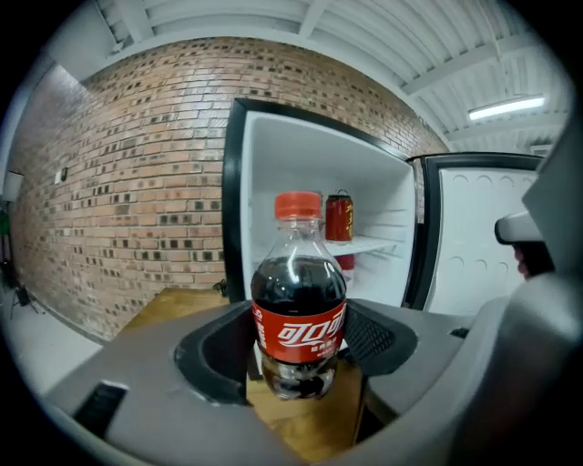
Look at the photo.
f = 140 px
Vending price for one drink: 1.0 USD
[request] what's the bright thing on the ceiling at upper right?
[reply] It's a long ceiling light that's switched on.
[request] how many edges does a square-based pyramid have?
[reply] 8 edges
[request] Give the depth of point (250, 242) relative to the camera. Answer in a sentence.
[reply] In camera coordinates, point (250, 242) has a depth of 16.2 cm.
[request] Quick one: point (242, 187) or point (260, 235), which is farther out from the camera? Answer in a sentence.
[reply] Between point (260, 235) and point (242, 187), the greater distance from the camera belongs to point (260, 235).
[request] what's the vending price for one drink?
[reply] One drink costs 1.0 USD.
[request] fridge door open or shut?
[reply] The fridge door is open.
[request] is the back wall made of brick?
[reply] Yes, the back wall is brick.
[request] So how far away from us is the cola bottle @ (300, 314) in this picture? Answer in a sentence.
[reply] Along the camera's viewing axis, the cola bottle @ (300, 314) is 7.4 cm out.
